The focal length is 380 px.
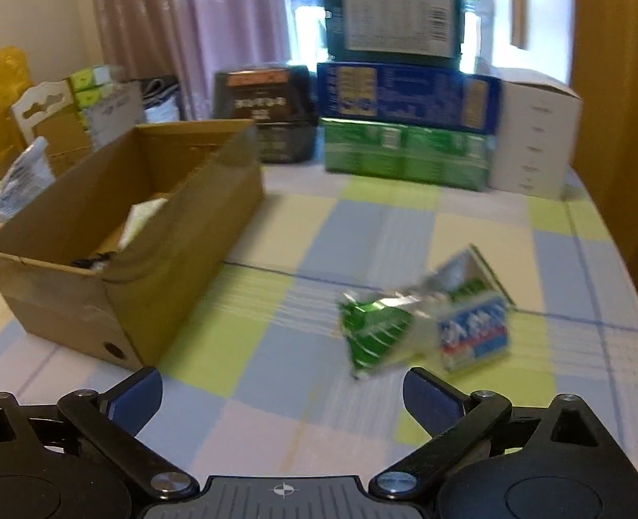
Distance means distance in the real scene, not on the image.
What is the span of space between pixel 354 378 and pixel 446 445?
26.0cm

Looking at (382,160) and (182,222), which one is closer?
(182,222)

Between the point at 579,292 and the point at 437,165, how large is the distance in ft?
0.90

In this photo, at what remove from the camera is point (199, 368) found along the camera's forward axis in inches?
12.99

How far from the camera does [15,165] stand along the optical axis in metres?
0.86

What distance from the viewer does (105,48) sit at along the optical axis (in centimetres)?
151.2

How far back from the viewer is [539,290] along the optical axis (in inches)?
15.41

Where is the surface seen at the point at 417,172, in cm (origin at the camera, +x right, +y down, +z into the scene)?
(15.0, -13.2, 56.9)

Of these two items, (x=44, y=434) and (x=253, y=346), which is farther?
(x=253, y=346)

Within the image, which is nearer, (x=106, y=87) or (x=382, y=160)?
(x=382, y=160)

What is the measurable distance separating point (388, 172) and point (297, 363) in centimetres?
35.8

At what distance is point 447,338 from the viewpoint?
0.30 meters

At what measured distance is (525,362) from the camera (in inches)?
12.55

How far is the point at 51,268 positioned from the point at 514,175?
1.986 ft

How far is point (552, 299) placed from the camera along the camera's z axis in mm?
379

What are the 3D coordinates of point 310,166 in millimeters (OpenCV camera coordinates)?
(-13, -157, 642)

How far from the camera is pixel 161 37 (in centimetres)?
146.7
